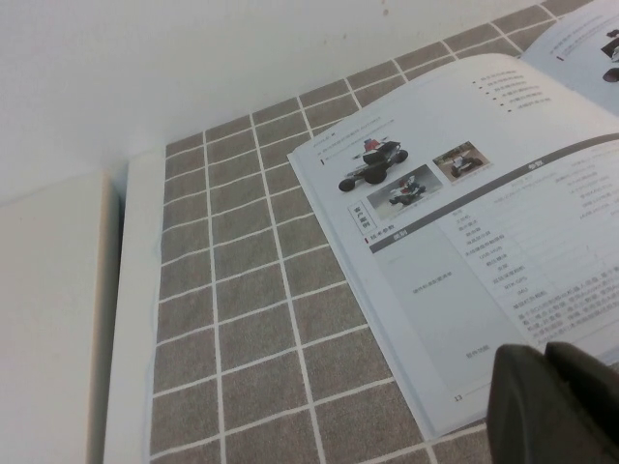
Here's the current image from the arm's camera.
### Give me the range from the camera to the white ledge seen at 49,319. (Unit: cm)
44.3 centimetres

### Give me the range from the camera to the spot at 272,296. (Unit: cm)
38.5 centimetres

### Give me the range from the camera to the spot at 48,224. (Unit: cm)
55.4 centimetres

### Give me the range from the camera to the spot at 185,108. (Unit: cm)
58.7 centimetres

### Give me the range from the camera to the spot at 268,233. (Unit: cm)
43.8 centimetres

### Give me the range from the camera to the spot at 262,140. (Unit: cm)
55.2 centimetres

